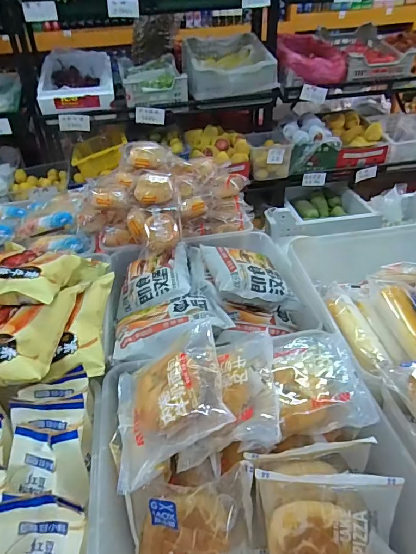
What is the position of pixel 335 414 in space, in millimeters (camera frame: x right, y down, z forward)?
(135, 146, 423)

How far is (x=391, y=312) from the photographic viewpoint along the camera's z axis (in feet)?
1.761

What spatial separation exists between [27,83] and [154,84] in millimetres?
447

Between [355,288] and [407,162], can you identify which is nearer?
[355,288]

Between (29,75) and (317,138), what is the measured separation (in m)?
1.081

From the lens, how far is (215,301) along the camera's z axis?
0.569 m

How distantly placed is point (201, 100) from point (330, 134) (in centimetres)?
52.8

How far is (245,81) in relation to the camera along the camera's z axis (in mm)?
1387

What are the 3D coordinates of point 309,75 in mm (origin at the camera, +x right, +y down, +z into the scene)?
(357, -712, 1411)

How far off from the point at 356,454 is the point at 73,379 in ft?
1.014

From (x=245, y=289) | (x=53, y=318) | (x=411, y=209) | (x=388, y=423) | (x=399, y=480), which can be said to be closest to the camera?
(x=399, y=480)

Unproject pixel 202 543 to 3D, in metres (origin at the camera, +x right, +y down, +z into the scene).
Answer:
(-0.006, 0.273, 0.408)

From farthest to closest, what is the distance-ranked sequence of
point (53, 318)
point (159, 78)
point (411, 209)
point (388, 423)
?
point (159, 78), point (411, 209), point (53, 318), point (388, 423)

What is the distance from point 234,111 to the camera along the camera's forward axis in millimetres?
1725

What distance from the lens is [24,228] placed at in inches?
28.53

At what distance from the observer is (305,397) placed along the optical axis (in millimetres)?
425

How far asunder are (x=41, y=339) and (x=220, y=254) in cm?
28.7

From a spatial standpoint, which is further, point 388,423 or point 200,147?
point 200,147

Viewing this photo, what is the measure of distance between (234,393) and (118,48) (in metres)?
1.948

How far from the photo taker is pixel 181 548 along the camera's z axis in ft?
1.331

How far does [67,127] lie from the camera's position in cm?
140.8

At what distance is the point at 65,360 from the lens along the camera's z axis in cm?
46.7
